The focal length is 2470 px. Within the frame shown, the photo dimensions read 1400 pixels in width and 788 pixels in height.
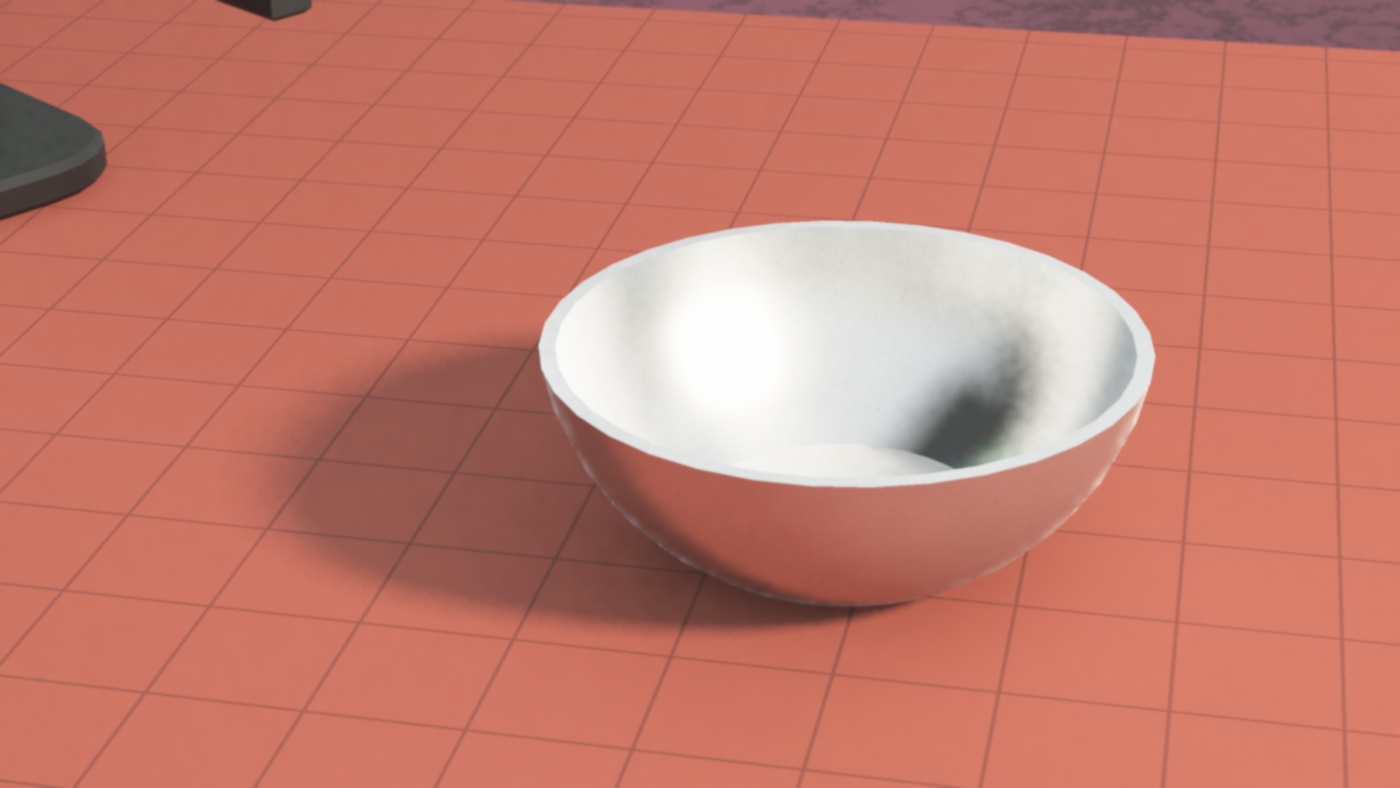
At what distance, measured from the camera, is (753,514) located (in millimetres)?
396

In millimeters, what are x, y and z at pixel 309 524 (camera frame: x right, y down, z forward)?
(-73, 24, 462)

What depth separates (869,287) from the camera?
1.590ft

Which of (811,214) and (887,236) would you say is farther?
(811,214)

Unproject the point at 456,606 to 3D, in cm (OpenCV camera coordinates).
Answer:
(-4.3, 3.7, 43.5)

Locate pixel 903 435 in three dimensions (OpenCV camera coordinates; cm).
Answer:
(3.9, 0.8, 47.7)

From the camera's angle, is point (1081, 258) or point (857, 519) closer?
point (857, 519)

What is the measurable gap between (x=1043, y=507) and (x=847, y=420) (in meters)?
0.08

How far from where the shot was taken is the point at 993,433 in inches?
18.44

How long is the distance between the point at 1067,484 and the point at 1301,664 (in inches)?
2.05

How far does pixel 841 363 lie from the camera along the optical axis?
1.589ft

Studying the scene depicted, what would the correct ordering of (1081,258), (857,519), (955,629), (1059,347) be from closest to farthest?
1. (857,519)
2. (955,629)
3. (1059,347)
4. (1081,258)

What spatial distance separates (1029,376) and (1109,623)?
0.194ft

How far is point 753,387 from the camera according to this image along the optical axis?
0.48 metres

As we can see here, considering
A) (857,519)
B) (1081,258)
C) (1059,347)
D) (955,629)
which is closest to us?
(857,519)

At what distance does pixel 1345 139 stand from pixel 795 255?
0.702 feet

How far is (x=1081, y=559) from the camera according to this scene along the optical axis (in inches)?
17.61

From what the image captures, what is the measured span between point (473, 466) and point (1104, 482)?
0.12 m

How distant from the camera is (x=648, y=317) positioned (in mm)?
471

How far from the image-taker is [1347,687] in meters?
0.41

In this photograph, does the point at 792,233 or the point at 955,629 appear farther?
the point at 792,233

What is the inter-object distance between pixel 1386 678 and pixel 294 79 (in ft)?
1.24

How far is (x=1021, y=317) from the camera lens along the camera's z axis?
1.545 ft
